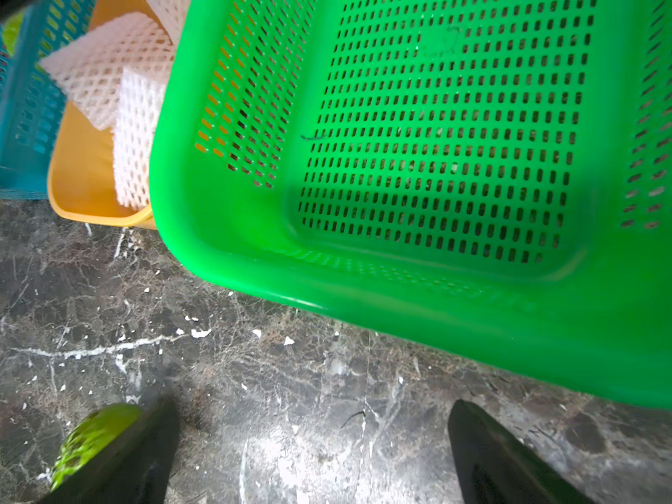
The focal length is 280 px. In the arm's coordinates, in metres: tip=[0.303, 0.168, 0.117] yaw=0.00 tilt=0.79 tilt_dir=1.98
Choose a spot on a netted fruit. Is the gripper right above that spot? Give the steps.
Netted fruit: pixel (93, 437)
Spot straight below the gripper: (368, 379)
Error right in the picture ≈ -0.189 m
Error up in the picture ≈ -0.042 m
Picture right, in the arm's axes = (cos(yaw), sin(yaw)) = (cos(0.00), sin(0.00)) = (1.000, 0.000)
Picture up, in the arm's axes = (-sin(yaw), cos(yaw)) = (0.000, 1.000)
Move = error right * picture right + error up * picture up = -0.189 * (1.000, 0.000) + (-0.042) * (0.000, 1.000) = (-0.189, -0.042) m
Goal = tip + move = (0.303, 0.168) + (-0.189, -0.042) = (0.114, 0.126) m
Length of the move = sqrt((-0.189)^2 + (-0.042)^2) = 0.194 m
Lined up (within 0.02 m)? 0.194 >= 0.02, so no
